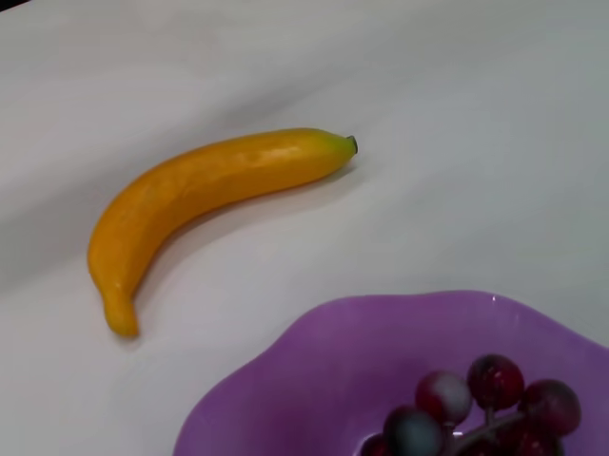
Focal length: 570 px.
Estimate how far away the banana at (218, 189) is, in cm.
34.5
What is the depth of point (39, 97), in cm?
47.7
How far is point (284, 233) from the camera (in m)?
0.37
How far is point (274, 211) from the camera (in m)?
0.38
